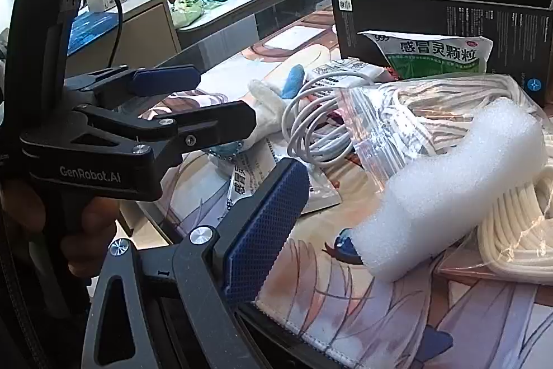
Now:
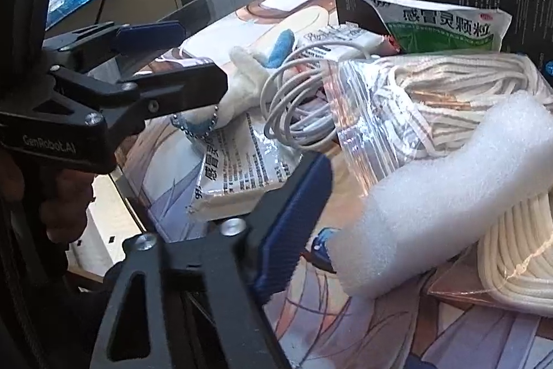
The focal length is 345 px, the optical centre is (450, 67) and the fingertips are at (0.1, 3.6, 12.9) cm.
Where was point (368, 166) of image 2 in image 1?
[382, 169]
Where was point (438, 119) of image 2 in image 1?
[437, 128]
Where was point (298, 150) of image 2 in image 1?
[317, 166]
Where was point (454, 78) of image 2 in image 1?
[448, 97]
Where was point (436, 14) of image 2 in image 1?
[429, 44]
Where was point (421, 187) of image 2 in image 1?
[427, 176]
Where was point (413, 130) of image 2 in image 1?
[417, 138]
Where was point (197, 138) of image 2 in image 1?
[225, 159]
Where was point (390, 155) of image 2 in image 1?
[399, 160]
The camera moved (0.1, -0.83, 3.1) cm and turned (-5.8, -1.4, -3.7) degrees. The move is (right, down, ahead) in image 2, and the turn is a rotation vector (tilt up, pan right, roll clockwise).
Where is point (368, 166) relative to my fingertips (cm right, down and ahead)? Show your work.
In image 1: (382, 169)
Lens distortion: small
With the camera's turn undone = (382, 169) rotated by (5.8, 1.4, 3.7) degrees = (387, 127)
Parallax in y = 127 - 166 = -39 px
Pixels from centre = 127 - 67 = 60 px
Depth = (focal length * move down - pixels from centre * move ahead) / parallax = (345 * (-0.83) - 60 * 3.1) / (-39) = (-286.35 - 186) / (-39) = -472.35 / (-39) = 12.1 cm
Right of the camera ≈ -3.0 cm
Down from the camera ≈ 3.6 cm
From the fingertips = (right, down, depth) - fingertips = (-3.0, 3.6, 12.1) - (0.1, 3.6, 12.9) = (-3.1, 0.0, -0.8) cm
Would closing now pinch that exact spot? maybe
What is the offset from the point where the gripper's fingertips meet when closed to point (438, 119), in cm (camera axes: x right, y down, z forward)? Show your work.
In image 1: (437, 128)
Lens distortion: small
With the camera's turn undone = (437, 128) rotated by (5.8, 1.4, 3.7) degrees = (443, 92)
Parallax in y = 92 - 119 = -27 px
Pixels from centre = 92 - 67 = 25 px
Depth = (focal length * move down - pixels from centre * move ahead) / parallax = (345 * (-0.83) - 25 * 3.1) / (-27) = (-286.35 - 77.5) / (-27) = -363.85 / (-27) = 13.5 cm
Right of the camera = (x - centre x) * depth / focal length = (438 - 450) * 13.5 / 345 = -0.5 cm
Down from the camera = (y - centre y) * depth / focal length = (119 - 67) * 13.5 / 345 = 2.0 cm
From the fingertips = (right, down, depth) - fingertips = (-0.5, 2.0, 13.5) - (0.1, 3.6, 12.9) = (-0.6, -1.6, 0.6) cm
Would closing now pinch that exact spot? maybe
